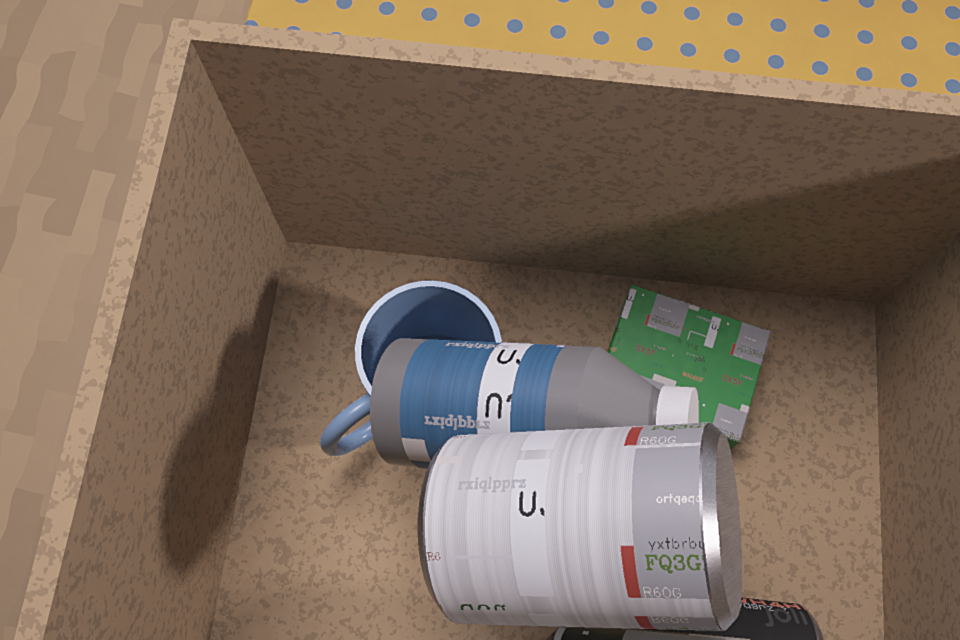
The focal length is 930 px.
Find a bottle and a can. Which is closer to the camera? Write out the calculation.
Bottle: pixel (507, 394), depth ≈ 40.0 cm
Can: pixel (584, 528), depth ≈ 32.2 cm
Comparison: 32.2 < 40.0
Closer to the camera: can
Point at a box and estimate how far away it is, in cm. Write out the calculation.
Pixel: (692, 354)
Opposite edges: (610, 342), (753, 391)
Size in pixels = sqrt((753 - 610)^2 + (391 - 342)^2) = 151 px
Real size ≈ 8.8 cm
Depth = focal length * real size / size in pixels = 930 * 8.8 / 151 = 54.2 cm
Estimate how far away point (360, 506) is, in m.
0.553
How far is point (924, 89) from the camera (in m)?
0.650
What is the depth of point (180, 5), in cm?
149.5
